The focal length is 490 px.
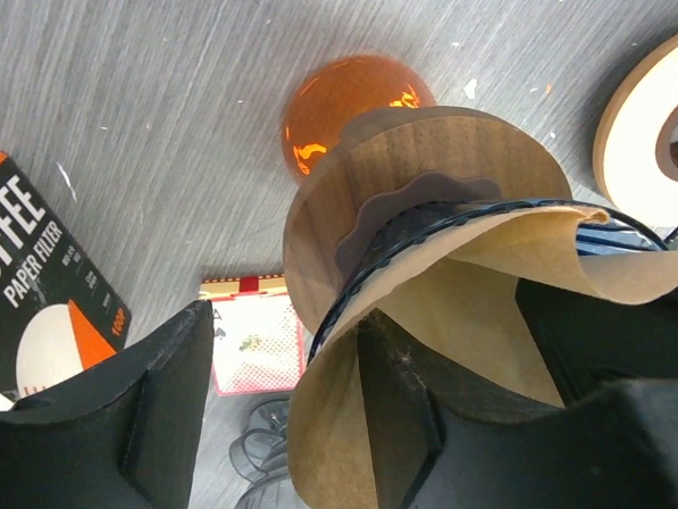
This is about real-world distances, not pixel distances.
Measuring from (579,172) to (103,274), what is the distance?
31.6 cm

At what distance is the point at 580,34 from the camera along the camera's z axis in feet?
0.923

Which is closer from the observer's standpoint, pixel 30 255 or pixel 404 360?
pixel 404 360

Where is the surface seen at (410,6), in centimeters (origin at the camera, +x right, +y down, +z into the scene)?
(3.7, -13.0, 25.9)

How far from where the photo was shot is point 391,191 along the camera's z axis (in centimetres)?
15.4

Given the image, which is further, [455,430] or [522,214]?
[522,214]

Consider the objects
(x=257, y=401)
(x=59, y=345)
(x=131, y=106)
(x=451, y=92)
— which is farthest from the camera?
(x=257, y=401)

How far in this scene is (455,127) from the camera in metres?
0.146

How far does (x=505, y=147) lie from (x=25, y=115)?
249 mm

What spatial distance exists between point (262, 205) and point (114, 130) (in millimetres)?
97

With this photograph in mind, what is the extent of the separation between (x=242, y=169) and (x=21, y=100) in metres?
0.126

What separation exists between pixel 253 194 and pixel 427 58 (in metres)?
0.126

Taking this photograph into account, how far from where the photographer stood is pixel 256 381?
1.164 ft

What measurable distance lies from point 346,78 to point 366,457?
0.658ft

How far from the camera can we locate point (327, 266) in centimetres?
16.9

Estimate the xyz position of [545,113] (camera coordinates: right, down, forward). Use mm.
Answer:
(122, -84, 302)

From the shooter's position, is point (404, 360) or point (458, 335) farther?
point (458, 335)

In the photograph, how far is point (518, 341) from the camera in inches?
6.24

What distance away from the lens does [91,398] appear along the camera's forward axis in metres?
0.071

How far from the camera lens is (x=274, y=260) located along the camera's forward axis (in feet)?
1.075

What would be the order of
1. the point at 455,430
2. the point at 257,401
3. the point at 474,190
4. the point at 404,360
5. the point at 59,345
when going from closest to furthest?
1. the point at 455,430
2. the point at 404,360
3. the point at 474,190
4. the point at 59,345
5. the point at 257,401

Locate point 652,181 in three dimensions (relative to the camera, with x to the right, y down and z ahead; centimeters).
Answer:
(18.5, -4.4, 30.8)

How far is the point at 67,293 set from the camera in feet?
0.869
